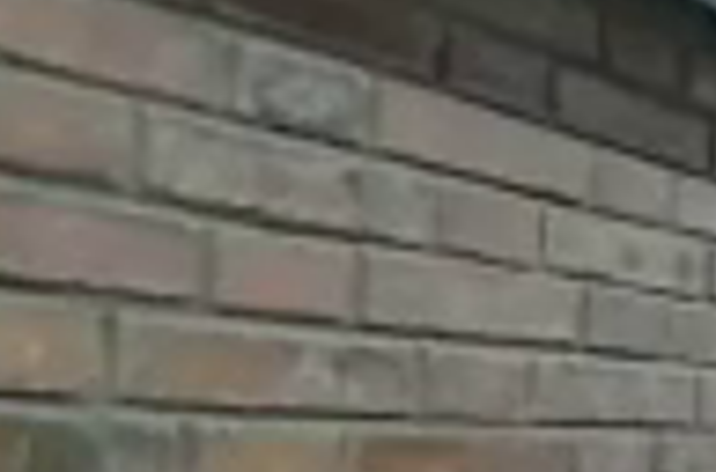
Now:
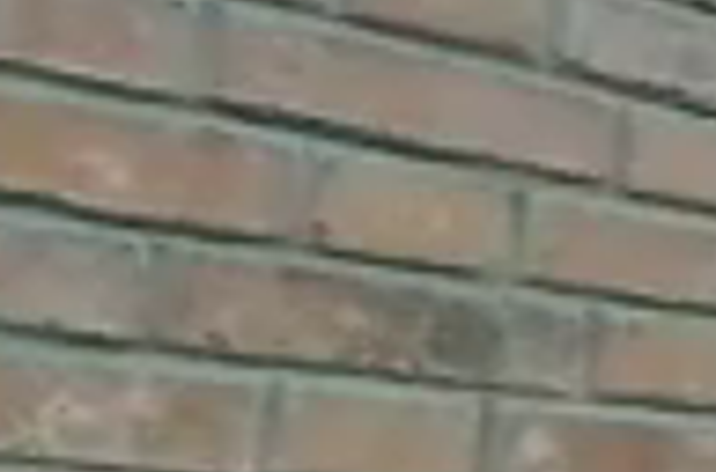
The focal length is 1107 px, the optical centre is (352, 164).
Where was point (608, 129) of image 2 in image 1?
[193, 249]
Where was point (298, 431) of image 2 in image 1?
out of view
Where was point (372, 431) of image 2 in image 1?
out of view
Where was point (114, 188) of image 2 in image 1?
out of view
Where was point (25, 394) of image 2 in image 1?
out of view
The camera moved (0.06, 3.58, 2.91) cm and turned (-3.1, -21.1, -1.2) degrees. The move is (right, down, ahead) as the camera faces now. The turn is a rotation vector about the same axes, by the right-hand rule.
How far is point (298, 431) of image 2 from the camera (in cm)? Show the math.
Same point in image 1: out of view, so can't triangulate
Estimated depth ≈ 54.0 cm
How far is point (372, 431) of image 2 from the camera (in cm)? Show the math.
Same point in image 1: out of view, so can't triangulate
Estimated depth ≈ 55.3 cm
